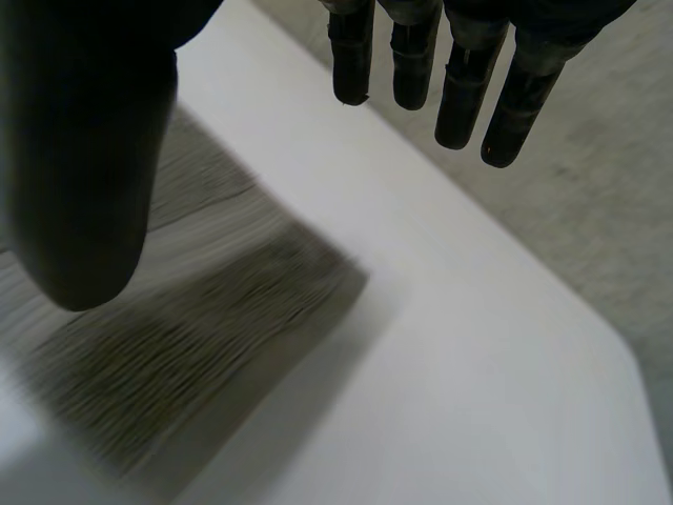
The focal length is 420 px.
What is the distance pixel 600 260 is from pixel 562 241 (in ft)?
0.180

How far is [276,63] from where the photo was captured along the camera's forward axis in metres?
0.540

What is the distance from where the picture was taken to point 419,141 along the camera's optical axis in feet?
2.028

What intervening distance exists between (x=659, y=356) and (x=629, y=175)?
25.9 cm

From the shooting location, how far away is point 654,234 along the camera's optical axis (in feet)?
1.713

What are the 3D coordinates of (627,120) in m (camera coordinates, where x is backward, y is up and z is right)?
(-0.496, 0.155, 0.356)

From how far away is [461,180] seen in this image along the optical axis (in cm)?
60.8

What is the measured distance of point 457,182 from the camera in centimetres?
60.9

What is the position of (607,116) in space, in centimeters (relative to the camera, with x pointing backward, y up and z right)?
(-50.3, 16.3, 33.6)

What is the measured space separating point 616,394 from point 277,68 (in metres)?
0.558

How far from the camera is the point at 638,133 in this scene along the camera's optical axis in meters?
0.494

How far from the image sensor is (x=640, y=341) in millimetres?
571

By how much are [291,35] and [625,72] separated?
46.3cm

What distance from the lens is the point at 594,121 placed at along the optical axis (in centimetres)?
51.0

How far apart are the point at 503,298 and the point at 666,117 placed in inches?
11.39

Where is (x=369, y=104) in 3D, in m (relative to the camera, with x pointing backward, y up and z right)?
(-0.633, 0.221, 0.056)

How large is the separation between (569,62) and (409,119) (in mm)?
212

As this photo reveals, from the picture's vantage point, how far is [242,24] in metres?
0.569
